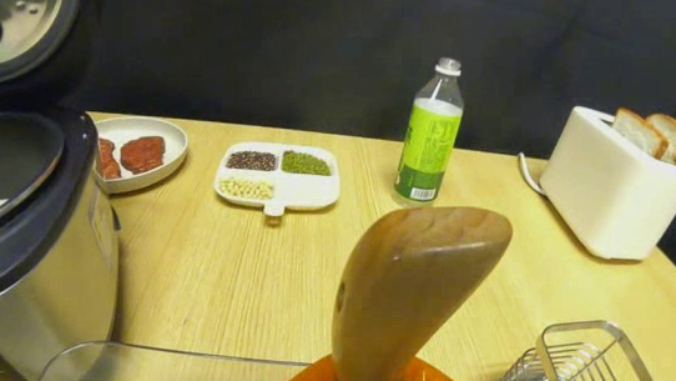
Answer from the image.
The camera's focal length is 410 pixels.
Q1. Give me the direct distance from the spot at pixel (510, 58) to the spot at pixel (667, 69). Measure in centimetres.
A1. Somewhere around 42.3 centimetres.

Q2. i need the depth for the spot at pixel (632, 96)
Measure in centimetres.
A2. The spot at pixel (632, 96) sits about 67.5 centimetres away.

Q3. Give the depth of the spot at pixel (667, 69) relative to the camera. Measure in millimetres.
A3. It's roughly 628 millimetres from the lens.

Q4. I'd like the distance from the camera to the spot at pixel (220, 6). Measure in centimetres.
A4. 59.0 centimetres, roughly.

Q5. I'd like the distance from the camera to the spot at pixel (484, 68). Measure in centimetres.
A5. Looks like 66.2 centimetres.

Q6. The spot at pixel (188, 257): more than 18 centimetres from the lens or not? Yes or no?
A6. yes

